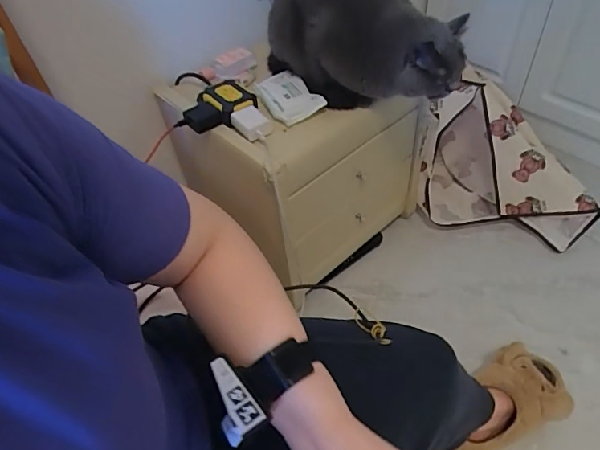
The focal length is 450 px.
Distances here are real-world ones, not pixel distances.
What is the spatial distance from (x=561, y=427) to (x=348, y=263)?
0.609 m

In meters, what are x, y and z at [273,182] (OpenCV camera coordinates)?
(-0.046, -0.074, 0.788)

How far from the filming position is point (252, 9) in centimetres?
107.5

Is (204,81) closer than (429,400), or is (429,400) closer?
(429,400)

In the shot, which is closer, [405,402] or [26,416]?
[26,416]

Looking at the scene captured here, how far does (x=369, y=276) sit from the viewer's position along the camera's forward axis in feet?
4.055

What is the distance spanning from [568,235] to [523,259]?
5.02 inches

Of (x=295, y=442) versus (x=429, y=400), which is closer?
(x=295, y=442)

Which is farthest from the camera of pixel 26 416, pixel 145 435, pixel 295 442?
pixel 295 442

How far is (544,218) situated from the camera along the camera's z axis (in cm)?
121.6

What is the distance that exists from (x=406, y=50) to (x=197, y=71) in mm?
461

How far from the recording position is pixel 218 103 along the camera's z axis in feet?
2.878

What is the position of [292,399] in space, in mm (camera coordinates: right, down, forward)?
(-6, 142, 367)

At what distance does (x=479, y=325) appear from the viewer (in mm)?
1121

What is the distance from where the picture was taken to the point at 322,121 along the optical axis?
884mm

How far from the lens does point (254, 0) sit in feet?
3.499

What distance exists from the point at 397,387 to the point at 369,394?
44 mm

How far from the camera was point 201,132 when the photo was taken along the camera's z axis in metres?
0.875

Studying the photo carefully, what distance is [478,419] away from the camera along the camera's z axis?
0.798m

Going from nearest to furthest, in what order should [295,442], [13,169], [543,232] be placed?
1. [13,169]
2. [295,442]
3. [543,232]

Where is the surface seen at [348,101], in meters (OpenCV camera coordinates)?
(0.097, -0.244, 0.894)

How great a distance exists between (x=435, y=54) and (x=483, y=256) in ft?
2.314

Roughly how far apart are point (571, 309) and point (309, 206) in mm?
711
